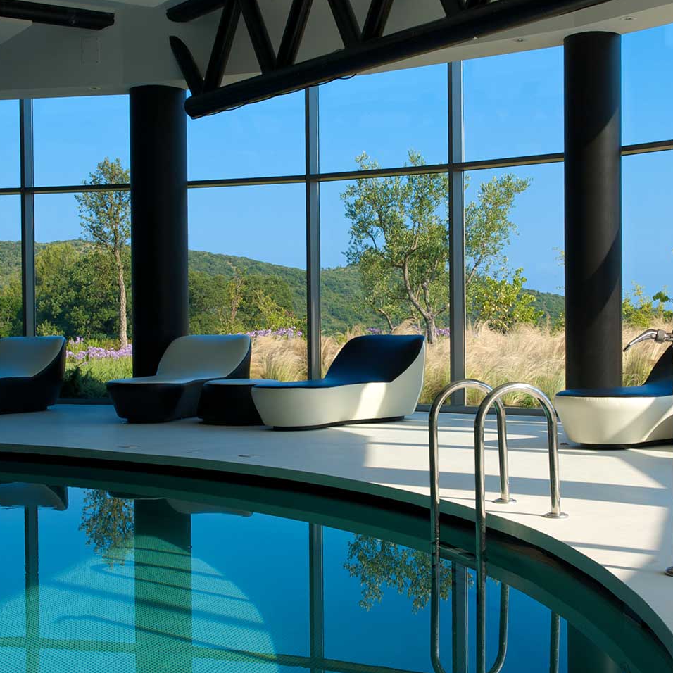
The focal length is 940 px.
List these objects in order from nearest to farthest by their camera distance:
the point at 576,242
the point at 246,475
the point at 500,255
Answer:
the point at 246,475 < the point at 576,242 < the point at 500,255

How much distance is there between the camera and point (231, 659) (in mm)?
3109

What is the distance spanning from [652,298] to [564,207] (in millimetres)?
1454

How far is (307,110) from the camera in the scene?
36.2 ft

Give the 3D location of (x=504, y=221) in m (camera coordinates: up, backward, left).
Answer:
(1.26, -10.20, -1.84)

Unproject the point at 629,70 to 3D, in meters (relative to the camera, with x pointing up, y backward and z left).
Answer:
(2.70, -9.46, -2.98)

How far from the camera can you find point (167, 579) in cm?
416

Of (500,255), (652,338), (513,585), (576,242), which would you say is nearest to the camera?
(652,338)

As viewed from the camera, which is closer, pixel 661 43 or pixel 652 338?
pixel 652 338

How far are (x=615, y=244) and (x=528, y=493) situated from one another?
172 inches

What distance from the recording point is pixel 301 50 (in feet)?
31.1

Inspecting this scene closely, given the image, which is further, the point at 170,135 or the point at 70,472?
the point at 170,135

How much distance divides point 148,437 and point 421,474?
306 cm

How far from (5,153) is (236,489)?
7.39 metres

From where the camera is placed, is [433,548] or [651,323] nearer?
[433,548]

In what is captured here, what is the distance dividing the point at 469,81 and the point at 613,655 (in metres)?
8.19

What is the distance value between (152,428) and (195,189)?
3.92 meters

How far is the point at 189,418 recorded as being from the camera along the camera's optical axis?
9.65 m

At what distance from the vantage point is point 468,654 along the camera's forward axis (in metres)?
3.15

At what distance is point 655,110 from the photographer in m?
9.27

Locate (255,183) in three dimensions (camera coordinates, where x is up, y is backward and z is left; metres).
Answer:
(1.84, -11.31, 0.97)

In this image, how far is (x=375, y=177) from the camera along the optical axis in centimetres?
1077

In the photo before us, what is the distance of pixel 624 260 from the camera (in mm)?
9498
